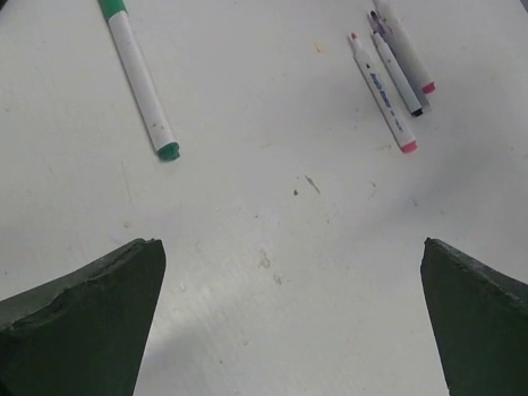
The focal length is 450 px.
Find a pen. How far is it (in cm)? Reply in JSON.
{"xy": [396, 118], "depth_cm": 36.0}
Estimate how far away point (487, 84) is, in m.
0.478
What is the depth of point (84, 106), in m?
0.237
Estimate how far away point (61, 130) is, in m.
0.227
